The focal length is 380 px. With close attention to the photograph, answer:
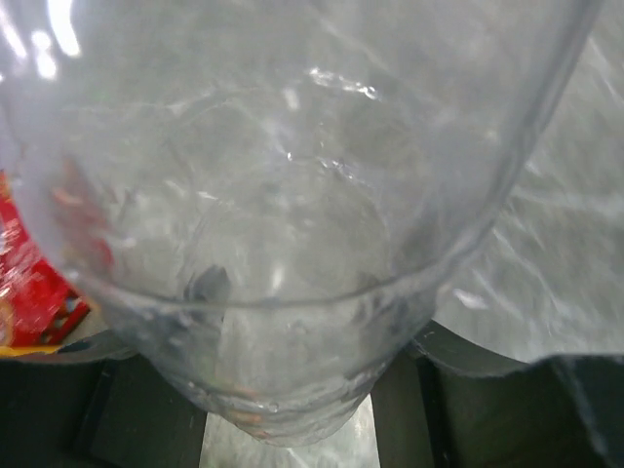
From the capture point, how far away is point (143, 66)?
45.3 cm

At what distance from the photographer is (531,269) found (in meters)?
0.252

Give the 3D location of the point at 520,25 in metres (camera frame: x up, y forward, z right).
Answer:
(0.157, 0.280, 0.156)

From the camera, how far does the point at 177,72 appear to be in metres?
0.446

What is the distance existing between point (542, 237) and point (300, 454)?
24.5 centimetres

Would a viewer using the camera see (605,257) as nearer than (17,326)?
Yes

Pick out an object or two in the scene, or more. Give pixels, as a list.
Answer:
- clear bottle (292, 244)

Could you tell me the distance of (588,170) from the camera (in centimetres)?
24.5

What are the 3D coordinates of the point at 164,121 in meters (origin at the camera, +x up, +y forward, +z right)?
(0.133, 0.439, -0.169)

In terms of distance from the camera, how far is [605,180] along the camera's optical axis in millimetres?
240

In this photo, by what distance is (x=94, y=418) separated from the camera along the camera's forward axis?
0.061 m

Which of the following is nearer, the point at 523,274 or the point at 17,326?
the point at 523,274

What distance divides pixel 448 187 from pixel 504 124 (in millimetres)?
60

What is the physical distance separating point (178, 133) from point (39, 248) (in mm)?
194

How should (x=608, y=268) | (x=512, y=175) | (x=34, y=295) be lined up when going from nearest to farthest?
(x=608, y=268), (x=512, y=175), (x=34, y=295)

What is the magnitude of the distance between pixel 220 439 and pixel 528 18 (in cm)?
42.4

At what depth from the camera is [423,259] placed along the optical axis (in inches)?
11.50

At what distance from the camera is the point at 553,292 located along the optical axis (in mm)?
246
